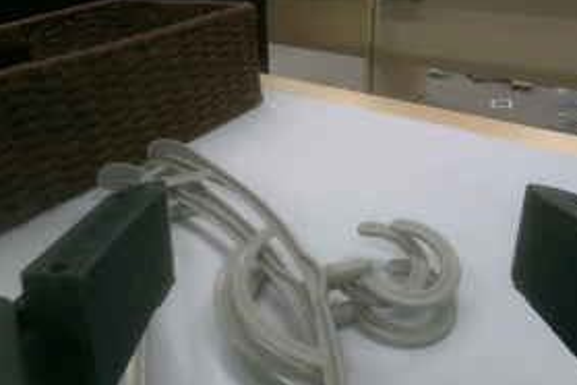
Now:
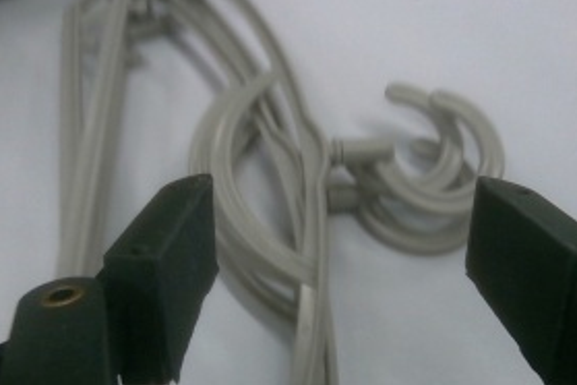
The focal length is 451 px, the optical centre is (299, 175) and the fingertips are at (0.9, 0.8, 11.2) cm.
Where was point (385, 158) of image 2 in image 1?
[368, 271]
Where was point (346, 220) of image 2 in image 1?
[349, 331]
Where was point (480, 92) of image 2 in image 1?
[431, 221]
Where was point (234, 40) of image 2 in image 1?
[236, 217]
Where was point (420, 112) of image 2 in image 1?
[387, 239]
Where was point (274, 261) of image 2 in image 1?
[295, 357]
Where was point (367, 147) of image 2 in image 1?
[352, 267]
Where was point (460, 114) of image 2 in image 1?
[417, 234]
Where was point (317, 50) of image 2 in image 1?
[300, 214]
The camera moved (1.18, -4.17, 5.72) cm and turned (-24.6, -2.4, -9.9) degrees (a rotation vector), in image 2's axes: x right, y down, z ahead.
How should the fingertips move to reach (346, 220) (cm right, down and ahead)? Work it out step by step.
In image 1: (349, 331)
Lens distortion: small
Without the rotation = (349, 331) rotated by (24.6, 2.4, 9.9) degrees = (355, 140)
Parallax in y = 140 − 220 = -80 px
Pixels from centre = 140 − 175 = -35 px
Depth = (focal length × move down − pixels from centre × move ahead) ÷ parallax = (451 × (-4.17) − (-35) × 5.72) ÷ (-80) = (-1880.67 − (-200.2)) ÷ (-80) = -1680.47 ÷ (-80) = 21.0 cm
Right of the camera = (x − centre x) × depth ÷ focal length = (346 − 299) × 21.0 ÷ 451 = 2.2 cm
Down from the camera = (y − centre y) × depth ÷ focal length = (220 − 175) × 21.0 ÷ 451 = 2.1 cm
From the fingertips = (right, down, depth) − fingertips = (2.2, 2.1, 21.0) − (0.9, 0.8, 11.2) = (1.3, 1.3, 9.8) cm
Between the fingers? no
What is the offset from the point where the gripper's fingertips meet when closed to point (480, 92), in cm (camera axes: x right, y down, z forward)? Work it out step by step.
In image 1: (431, 221)
Lens distortion: small
Without the rotation = (431, 221) rotated by (24.6, 2.4, 9.9) degrees = (465, 48)
Parallax in y = 48 − 92 = -44 px
Pixels from centre = 48 − 175 = -127 px
Depth = (focal length × move down − pixels from centre × move ahead) ÷ parallax = (451 × (-4.17) − (-127) × 5.72) ÷ (-44) = (-1880.67 − (-726.44)) ÷ (-44) = -1154.23 ÷ (-44) = 26.2 cm
Right of the camera = (x − centre x) × depth ÷ focal length = (480 − 299) × 26.2 ÷ 451 = 10.5 cm
Down from the camera = (y − centre y) × depth ÷ focal length = (92 − 175) × 26.2 ÷ 451 = -4.8 cm
From the fingertips = (right, down, depth) − fingertips = (10.5, -4.8, 26.2) − (0.9, 0.8, 11.2) = (9.6, -5.6, 15.0) cm
Between the fingers? no
